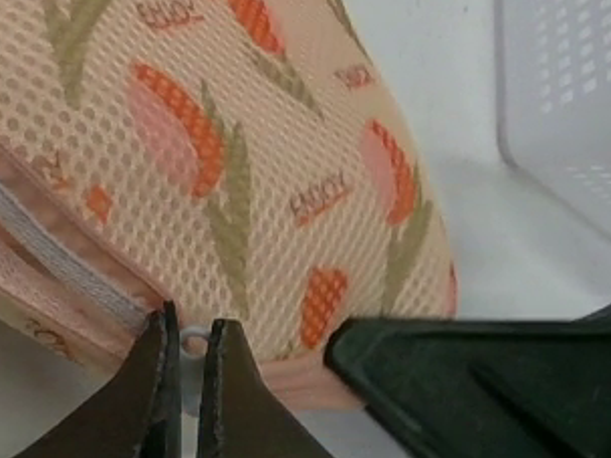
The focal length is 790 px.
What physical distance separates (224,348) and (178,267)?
0.031 metres

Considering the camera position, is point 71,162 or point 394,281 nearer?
point 71,162

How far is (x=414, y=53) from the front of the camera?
0.407 m

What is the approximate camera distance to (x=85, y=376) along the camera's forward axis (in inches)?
8.98

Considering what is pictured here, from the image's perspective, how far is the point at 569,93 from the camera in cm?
41.2

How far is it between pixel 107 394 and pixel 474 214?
0.338 metres

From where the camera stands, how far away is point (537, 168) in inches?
17.43

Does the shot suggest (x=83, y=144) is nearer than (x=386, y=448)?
Yes

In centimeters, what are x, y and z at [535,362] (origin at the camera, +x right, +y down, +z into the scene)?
(5.6, 3.3, 19.7)

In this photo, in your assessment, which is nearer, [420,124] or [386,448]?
[386,448]

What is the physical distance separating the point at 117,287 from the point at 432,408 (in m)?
0.084

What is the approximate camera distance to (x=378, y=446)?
1.052 ft

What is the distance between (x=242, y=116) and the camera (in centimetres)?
16.9

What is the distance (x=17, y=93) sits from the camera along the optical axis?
0.137 metres

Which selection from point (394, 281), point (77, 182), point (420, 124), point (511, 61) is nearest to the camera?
point (77, 182)

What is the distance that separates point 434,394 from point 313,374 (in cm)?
3.3

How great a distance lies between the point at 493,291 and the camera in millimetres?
416

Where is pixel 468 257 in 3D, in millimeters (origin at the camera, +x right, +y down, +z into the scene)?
(81, 14, 404)

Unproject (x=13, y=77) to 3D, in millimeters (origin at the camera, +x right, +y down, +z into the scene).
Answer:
(-52, -27, 137)

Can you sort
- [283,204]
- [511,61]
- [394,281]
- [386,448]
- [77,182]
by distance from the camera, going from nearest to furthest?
1. [77,182]
2. [283,204]
3. [394,281]
4. [386,448]
5. [511,61]

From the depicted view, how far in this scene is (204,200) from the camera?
0.506ft

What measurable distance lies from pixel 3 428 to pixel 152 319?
9.3 cm

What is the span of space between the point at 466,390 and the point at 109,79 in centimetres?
11.0
